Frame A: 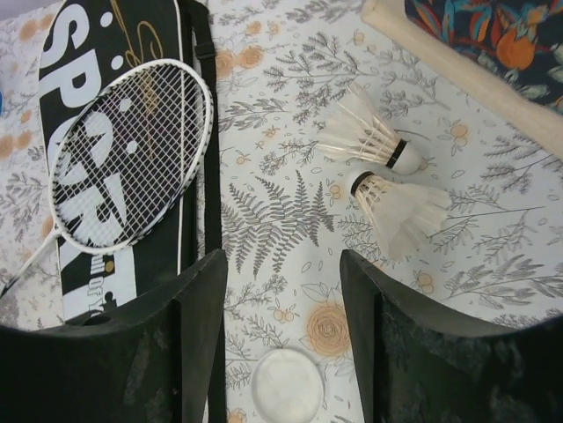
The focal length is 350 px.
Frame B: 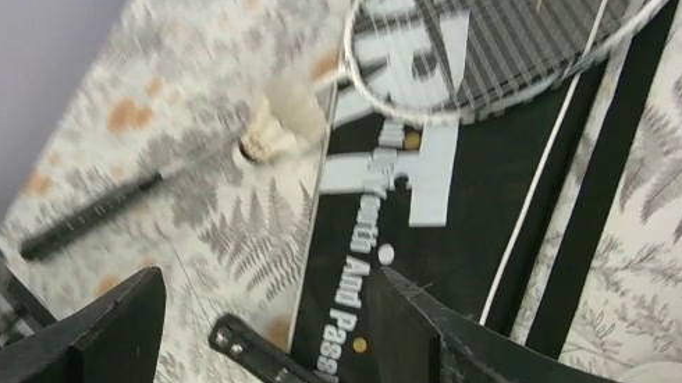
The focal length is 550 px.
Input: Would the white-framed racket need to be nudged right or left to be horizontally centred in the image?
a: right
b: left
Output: b: left
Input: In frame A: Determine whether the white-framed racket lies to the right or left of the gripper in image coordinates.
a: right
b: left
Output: b: left
